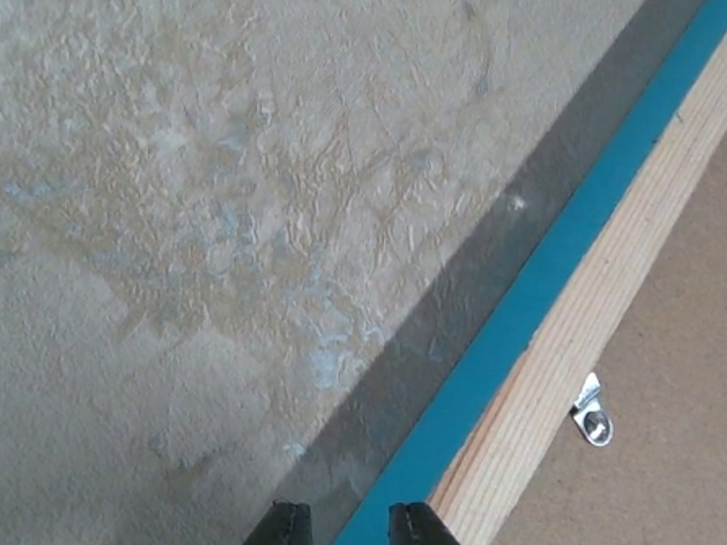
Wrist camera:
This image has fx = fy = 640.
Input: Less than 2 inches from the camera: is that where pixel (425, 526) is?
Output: no
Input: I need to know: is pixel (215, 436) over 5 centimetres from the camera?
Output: yes
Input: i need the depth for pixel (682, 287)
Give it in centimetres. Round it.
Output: 15 centimetres
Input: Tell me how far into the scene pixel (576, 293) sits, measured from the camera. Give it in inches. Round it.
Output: 5 inches
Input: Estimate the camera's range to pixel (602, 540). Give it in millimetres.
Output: 128 millimetres
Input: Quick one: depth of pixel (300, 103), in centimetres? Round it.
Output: 13 centimetres
